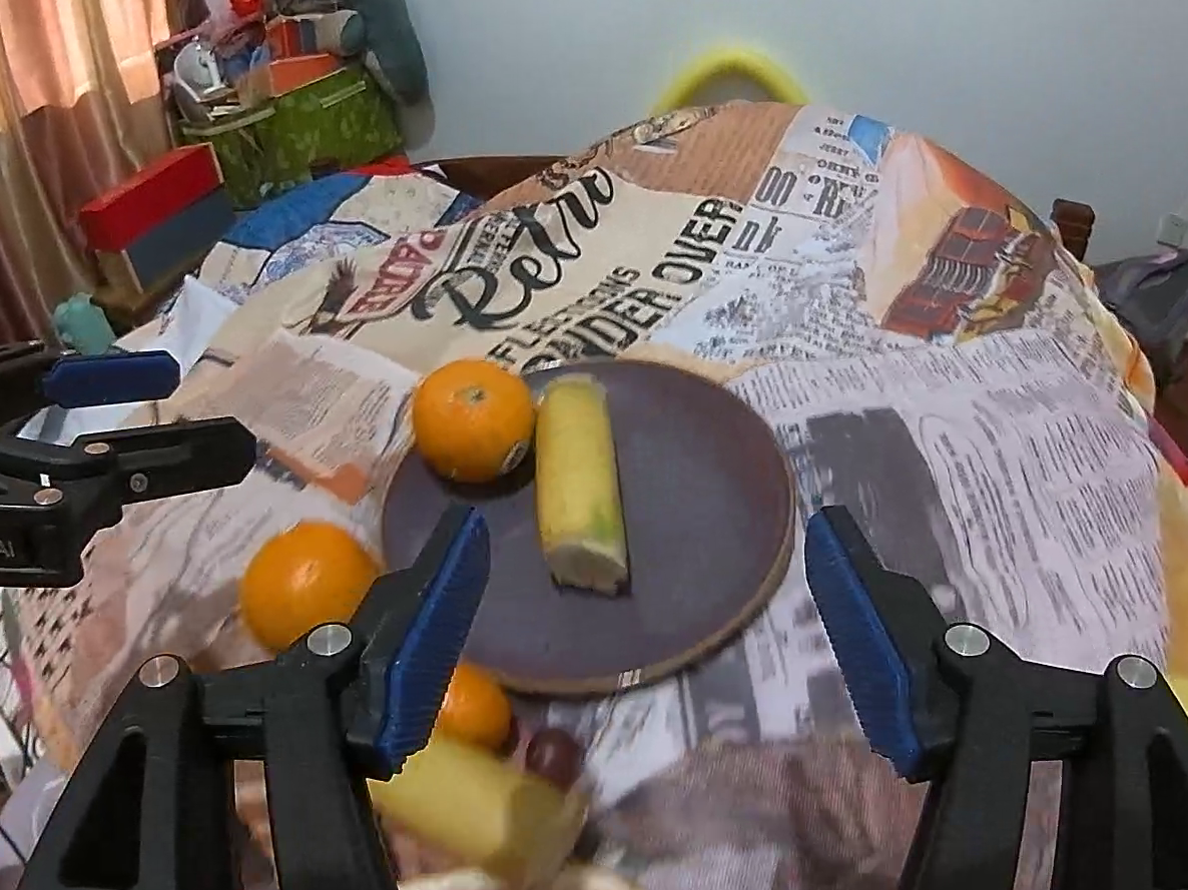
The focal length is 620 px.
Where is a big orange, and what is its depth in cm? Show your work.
Pixel: (469, 405)
Edge pixels: (473, 359), (473, 482)
Size in the image = 482 - 359 = 123 px
Physical size: about 6.0 cm
Depth = focal length * physical size / size in the image = 620 * 6.0 / 123 = 30.2 cm
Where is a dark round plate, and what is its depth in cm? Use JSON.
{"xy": [708, 492], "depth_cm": 28.8}
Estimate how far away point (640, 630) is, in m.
0.234
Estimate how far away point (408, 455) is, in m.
0.306
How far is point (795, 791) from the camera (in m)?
0.177
